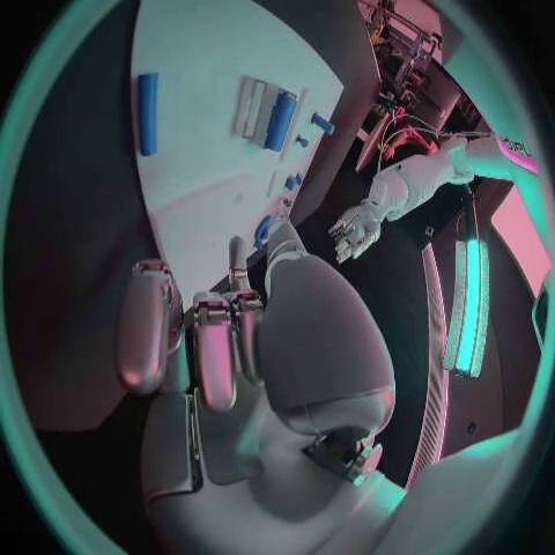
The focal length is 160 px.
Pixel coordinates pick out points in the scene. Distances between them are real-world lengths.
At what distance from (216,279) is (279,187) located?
213mm

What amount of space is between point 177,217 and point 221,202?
67 mm

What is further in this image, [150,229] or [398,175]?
[398,175]

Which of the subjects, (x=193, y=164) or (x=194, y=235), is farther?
(x=194, y=235)

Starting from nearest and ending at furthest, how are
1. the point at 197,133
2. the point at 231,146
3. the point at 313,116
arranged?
the point at 197,133, the point at 231,146, the point at 313,116

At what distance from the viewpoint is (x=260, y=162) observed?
0.708 feet

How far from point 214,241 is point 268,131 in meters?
0.16

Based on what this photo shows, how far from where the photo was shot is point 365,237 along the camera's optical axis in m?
0.30

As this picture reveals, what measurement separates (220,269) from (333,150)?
0.48 metres

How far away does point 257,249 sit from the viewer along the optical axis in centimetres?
44.1

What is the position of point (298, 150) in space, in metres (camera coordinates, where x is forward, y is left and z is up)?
(0.269, -0.051, 0.202)

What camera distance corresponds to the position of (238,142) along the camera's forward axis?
16.0cm

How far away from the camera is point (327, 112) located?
25.0cm

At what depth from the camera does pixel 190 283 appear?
0.25 metres

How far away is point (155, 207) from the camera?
0.411 feet

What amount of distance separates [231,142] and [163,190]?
0.09m

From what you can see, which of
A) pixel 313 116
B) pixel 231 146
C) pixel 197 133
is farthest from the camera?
pixel 313 116

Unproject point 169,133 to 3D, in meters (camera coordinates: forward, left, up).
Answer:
(0.093, 0.089, 0.099)

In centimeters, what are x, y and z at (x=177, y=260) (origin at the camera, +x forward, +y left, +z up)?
(19.5, 13.5, 1.9)

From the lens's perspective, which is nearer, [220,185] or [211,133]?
[211,133]

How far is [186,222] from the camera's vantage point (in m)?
0.17

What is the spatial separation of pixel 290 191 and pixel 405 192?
29.1 centimetres

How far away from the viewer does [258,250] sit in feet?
1.56
